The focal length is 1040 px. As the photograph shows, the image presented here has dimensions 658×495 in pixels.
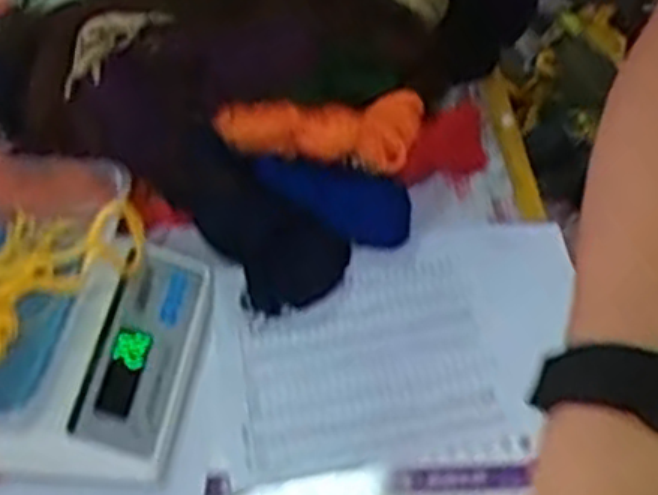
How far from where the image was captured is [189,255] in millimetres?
911

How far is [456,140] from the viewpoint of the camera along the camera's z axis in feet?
3.081

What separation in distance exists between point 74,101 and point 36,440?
29.9cm

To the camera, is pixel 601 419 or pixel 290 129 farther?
pixel 290 129

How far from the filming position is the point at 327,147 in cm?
90.2

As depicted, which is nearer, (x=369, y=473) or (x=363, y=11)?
(x=369, y=473)

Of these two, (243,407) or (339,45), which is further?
(339,45)

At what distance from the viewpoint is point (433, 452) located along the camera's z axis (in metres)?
0.752

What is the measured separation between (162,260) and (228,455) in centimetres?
19.5

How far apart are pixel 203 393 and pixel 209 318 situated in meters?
0.071

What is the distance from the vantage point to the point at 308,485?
0.739 metres

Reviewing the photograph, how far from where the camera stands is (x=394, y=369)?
813mm

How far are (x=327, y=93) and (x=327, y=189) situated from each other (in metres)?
0.084

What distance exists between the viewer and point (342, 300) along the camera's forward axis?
2.835ft

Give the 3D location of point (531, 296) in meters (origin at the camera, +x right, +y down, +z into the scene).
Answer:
(0.164, 0.039, 0.831)

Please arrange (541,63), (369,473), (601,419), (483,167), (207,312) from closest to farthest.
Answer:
(601,419) → (369,473) → (207,312) → (483,167) → (541,63)

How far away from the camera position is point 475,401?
0.786 m

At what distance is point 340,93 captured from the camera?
0.910 m

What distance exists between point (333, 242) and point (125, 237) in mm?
174

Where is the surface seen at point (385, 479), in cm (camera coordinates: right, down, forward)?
(4.1, 16.6, 73.8)

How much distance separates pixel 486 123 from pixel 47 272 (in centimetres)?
41.8

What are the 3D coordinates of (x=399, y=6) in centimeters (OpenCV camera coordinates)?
(6.2, -21.3, 91.7)

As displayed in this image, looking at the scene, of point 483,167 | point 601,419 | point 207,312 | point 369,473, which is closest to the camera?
point 601,419
